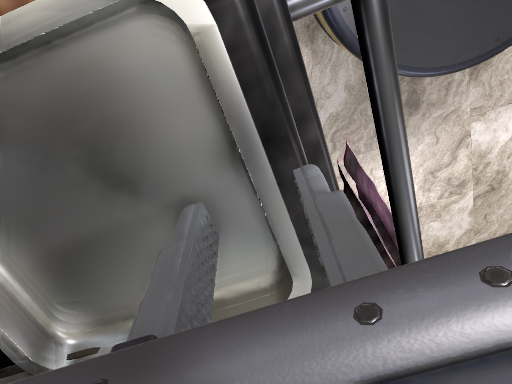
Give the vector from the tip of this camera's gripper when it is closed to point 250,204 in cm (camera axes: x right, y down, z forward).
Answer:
(-0.2, 0.1, 3.1)

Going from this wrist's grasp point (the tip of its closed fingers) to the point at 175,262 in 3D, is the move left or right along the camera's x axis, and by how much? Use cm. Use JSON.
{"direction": "left", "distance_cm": 2.6}

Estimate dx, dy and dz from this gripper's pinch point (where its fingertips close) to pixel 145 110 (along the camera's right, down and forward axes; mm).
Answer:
(-50, -43, 7)

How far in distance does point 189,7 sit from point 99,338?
0.197m

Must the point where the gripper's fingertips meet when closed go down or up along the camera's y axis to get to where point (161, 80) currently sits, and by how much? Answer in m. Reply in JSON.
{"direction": "up", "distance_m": 0.055}

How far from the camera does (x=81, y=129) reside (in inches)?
6.54

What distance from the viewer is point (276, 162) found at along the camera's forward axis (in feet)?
0.617

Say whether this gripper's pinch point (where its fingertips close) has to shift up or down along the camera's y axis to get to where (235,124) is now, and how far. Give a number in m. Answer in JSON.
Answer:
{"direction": "up", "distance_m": 0.033}

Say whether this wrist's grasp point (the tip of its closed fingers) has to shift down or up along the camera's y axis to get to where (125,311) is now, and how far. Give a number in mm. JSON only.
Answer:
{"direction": "down", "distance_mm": 68}

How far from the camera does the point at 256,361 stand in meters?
0.058

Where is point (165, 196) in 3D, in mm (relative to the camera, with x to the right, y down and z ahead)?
(-47, 2, 183)

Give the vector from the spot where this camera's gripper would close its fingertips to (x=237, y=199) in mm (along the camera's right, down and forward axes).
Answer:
(-9, -2, 29)

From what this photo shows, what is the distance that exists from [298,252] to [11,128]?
14.7 cm

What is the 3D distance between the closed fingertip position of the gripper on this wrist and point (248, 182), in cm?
2.7

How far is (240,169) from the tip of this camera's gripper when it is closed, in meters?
0.028

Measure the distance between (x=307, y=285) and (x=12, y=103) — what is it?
16.4 cm

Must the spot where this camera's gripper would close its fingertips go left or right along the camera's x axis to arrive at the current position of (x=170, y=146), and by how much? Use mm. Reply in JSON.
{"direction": "left", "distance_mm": 41}

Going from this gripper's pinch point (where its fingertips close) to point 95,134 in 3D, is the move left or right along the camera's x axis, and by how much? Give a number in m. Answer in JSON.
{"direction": "left", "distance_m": 0.075}

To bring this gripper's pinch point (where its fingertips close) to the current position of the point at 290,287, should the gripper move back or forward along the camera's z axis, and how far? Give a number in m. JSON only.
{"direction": "forward", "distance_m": 0.032}

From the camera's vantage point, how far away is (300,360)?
0.055 metres
